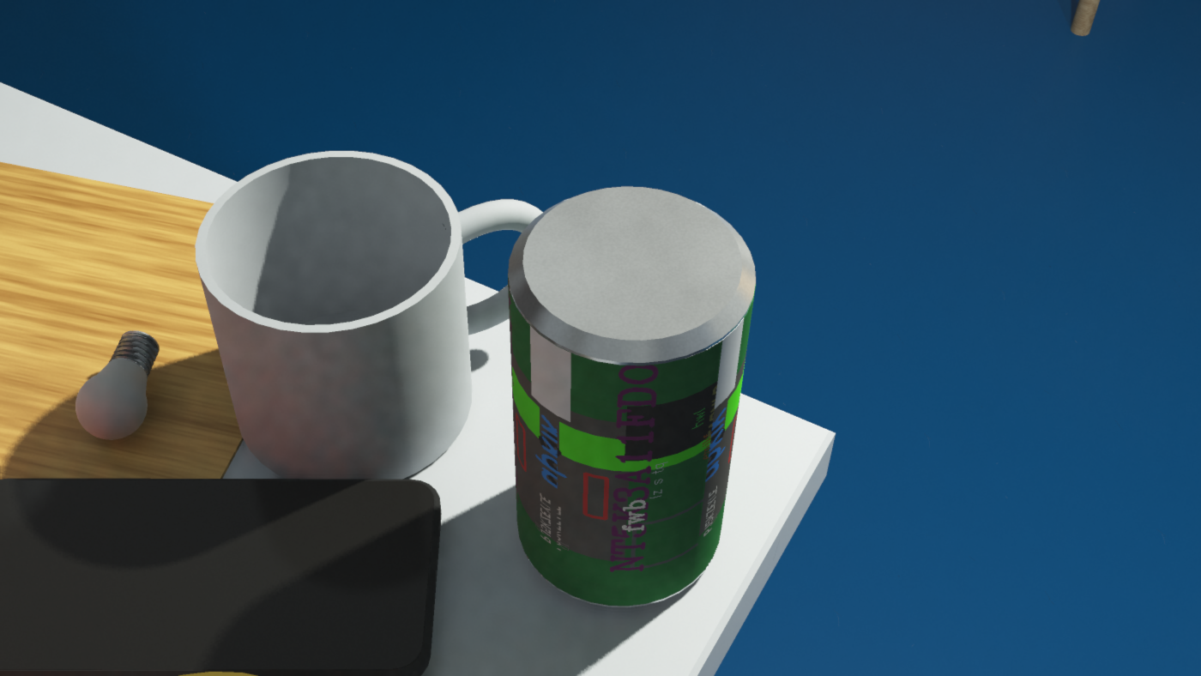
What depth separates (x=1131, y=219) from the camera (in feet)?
6.10

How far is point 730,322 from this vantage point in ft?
1.22

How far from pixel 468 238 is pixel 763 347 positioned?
1.25 meters

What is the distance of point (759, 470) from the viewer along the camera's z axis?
491mm

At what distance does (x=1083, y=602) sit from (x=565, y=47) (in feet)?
3.49

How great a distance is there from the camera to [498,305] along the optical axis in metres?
0.51

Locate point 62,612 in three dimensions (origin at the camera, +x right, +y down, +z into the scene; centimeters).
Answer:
(-16.2, 8.3, 43.7)

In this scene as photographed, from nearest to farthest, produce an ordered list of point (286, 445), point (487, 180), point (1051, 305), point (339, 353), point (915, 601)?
1. point (339, 353)
2. point (286, 445)
3. point (915, 601)
4. point (1051, 305)
5. point (487, 180)

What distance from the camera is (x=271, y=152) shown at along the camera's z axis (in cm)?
191.4

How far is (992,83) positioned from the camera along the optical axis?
2.04 meters

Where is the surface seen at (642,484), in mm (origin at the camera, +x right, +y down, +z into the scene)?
(12, 41, 402)

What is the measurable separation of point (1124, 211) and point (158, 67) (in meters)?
1.32

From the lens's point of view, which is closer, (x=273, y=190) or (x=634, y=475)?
(x=634, y=475)

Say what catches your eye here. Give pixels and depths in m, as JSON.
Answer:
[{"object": "bulb", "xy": [118, 389], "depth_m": 0.479}, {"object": "can", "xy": [625, 389], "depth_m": 0.372}]

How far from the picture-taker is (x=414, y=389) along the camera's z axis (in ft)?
1.50

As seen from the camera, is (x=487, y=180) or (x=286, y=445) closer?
(x=286, y=445)

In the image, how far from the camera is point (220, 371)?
1.686 ft

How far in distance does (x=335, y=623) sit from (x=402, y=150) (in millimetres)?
1533
